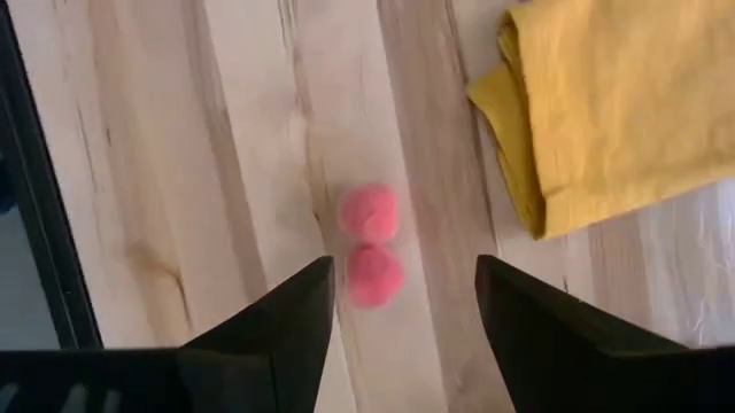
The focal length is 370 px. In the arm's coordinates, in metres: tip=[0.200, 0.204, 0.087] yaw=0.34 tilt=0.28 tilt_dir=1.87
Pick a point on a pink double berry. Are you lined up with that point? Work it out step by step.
Pink double berry: pixel (369, 243)
Spot straight below the gripper: (393, 231)
Error right in the picture ≈ -0.013 m
Error up in the picture ≈ -0.007 m
Picture right, in the arm's axes = (cos(yaw), sin(yaw)) = (cos(0.34), sin(0.34)) = (0.943, 0.333)
Picture up, in the arm's axes = (-sin(yaw), cos(yaw)) = (-0.333, 0.943)
Move = error right × picture right + error up × picture up = -0.013 × (0.943, 0.333) + (-0.007) × (-0.333, 0.943) = (-0.010, -0.011) m
New position = tip + move = (0.200, 0.204) + (-0.010, -0.011) = (0.190, 0.193) m
Length of the move = √((-0.010)² + (-0.011)²) = 0.015 m
Lined up (within 0.02 m)? 0.015 < 0.02, so yes
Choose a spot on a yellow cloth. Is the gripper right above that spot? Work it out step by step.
Yellow cloth: pixel (608, 103)
Spot straight below the gripper: (393, 231)
Error right in the picture ≈ 0.116 m
Error up in the picture ≈ 0.068 m
Picture right, in the arm's axes = (cos(yaw), sin(yaw)) = (cos(0.34), sin(0.34)) = (0.943, 0.333)
Picture up, in the arm's axes = (-sin(yaw), cos(yaw)) = (-0.333, 0.943)
Move = error right × picture right + error up × picture up = 0.116 × (0.943, 0.333) + 0.068 × (-0.333, 0.943) = (0.087, 0.103) m
New position = tip + move = (0.200, 0.204) + (0.087, 0.103) = (0.287, 0.307) m
Length of the move = √(0.087² + 0.103²) = 0.135 m
Lined up (within 0.02 m)? 0.135 ≥ 0.02, so no
